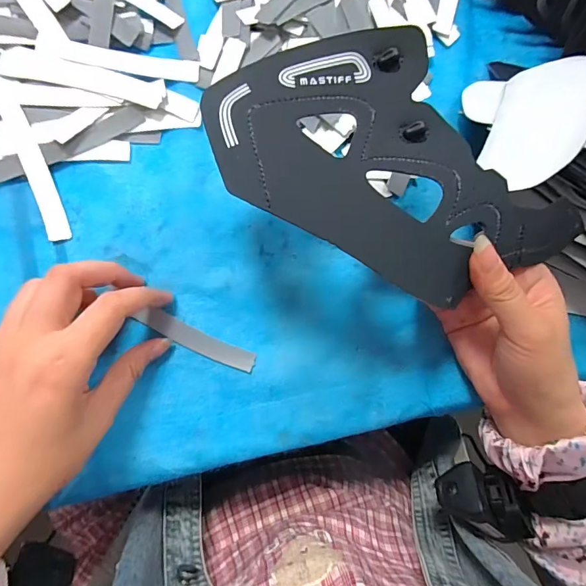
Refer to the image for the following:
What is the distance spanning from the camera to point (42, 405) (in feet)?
0.59

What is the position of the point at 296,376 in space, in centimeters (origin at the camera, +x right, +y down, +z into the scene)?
(0.2, 5.6, 25.2)

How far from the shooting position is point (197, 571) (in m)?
0.26

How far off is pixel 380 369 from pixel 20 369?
0.21 metres

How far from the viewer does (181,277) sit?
252 mm

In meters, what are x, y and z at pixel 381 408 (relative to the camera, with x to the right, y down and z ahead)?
(0.061, 0.079, 0.258)

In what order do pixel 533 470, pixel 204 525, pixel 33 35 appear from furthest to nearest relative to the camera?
1. pixel 204 525
2. pixel 33 35
3. pixel 533 470

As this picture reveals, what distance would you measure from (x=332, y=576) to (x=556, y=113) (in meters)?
0.29

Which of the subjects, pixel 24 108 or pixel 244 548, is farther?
pixel 244 548

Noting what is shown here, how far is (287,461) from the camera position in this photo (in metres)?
0.37

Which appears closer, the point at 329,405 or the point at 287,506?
the point at 329,405

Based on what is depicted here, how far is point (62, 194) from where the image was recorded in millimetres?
247

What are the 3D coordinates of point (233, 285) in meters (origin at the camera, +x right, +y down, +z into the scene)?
(-0.041, -0.005, 0.255)

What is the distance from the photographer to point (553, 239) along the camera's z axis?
0.22 meters

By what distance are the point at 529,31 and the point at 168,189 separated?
30.2 cm

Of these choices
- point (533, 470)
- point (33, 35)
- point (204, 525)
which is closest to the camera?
point (533, 470)

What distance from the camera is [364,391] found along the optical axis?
0.26 meters

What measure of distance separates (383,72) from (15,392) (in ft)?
0.80

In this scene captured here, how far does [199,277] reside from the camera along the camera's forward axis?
0.25 metres

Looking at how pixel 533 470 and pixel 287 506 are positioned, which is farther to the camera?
pixel 287 506

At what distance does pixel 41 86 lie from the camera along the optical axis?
249 millimetres

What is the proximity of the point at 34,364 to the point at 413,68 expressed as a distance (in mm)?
244

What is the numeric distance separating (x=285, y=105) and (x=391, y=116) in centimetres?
5.6
